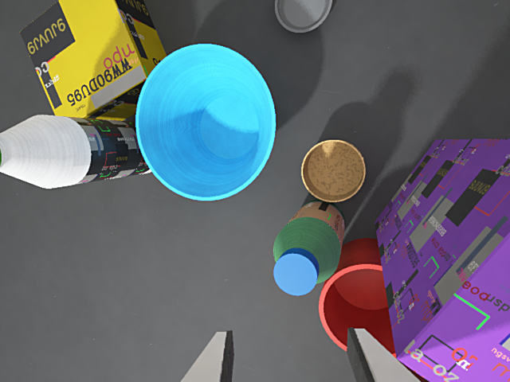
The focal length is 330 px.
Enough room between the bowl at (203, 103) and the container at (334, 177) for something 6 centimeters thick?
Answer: nope
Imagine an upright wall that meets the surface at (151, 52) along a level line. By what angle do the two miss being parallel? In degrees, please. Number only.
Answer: 0
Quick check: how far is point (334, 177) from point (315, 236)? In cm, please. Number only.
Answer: 11
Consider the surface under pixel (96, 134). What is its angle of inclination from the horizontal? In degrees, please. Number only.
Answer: 90
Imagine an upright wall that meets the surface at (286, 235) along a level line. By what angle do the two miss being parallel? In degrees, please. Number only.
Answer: 25
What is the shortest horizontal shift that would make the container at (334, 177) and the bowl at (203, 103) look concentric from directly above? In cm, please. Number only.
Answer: 13
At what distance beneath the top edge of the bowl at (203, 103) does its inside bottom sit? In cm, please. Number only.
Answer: 7
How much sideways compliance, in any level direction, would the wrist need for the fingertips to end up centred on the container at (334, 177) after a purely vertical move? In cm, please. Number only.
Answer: 5
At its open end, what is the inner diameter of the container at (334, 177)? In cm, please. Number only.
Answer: 6
